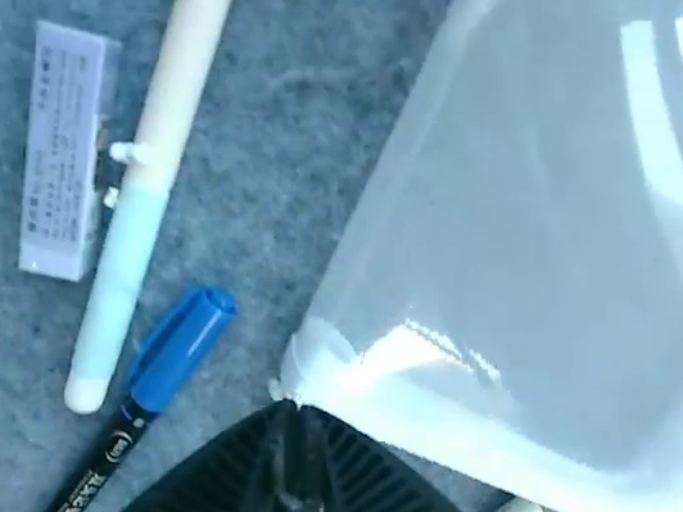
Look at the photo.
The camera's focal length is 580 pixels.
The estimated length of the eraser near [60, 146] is 6.0 centimetres.
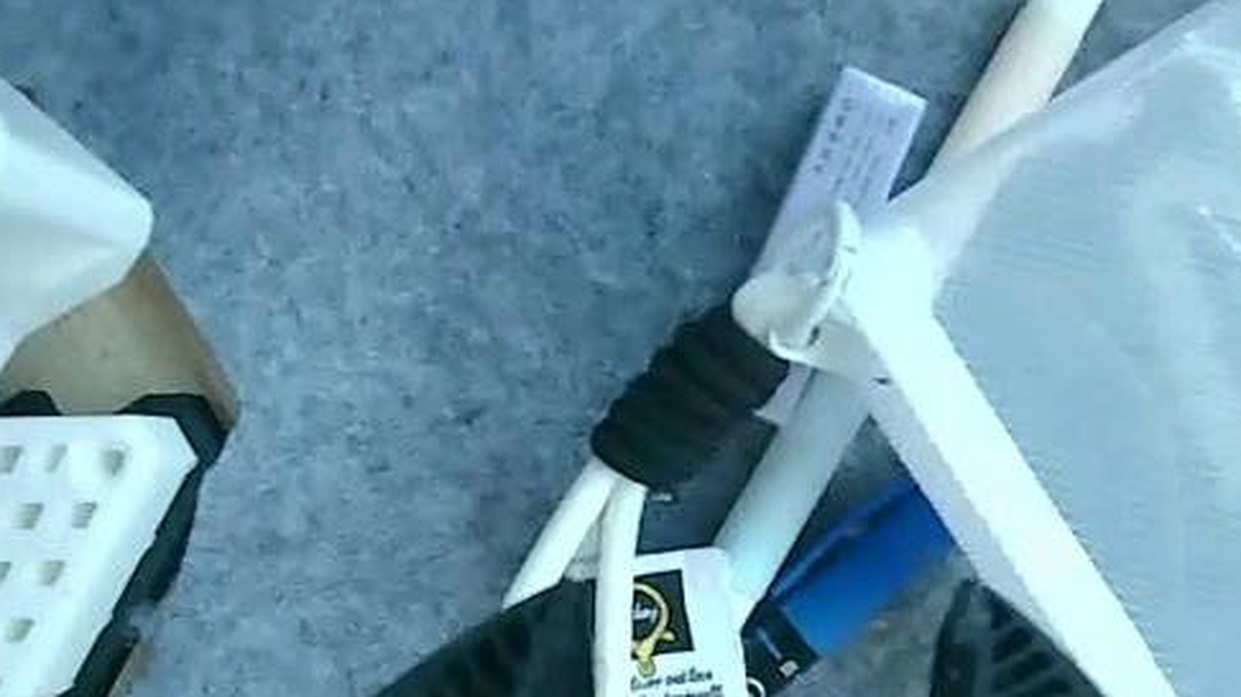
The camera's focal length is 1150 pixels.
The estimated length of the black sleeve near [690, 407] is 3.0 centimetres.
